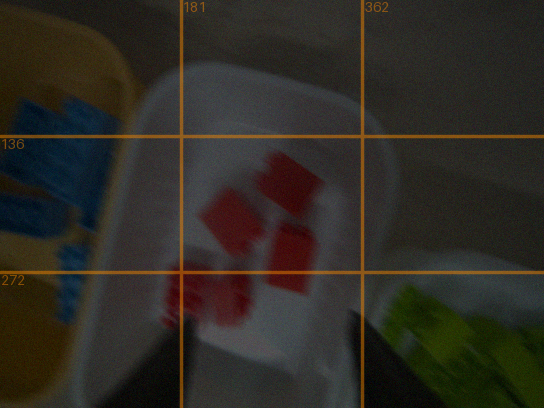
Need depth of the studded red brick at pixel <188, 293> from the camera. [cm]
18.8 cm
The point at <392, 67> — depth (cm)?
19.1 cm
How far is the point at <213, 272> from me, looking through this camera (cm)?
20.4 cm
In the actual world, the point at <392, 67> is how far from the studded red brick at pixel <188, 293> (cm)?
24.4 cm
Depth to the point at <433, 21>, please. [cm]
18.8 cm
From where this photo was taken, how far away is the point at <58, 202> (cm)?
20.3 cm
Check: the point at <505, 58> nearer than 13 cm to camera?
no
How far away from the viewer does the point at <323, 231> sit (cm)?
19.6 cm
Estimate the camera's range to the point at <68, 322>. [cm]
19.7 cm
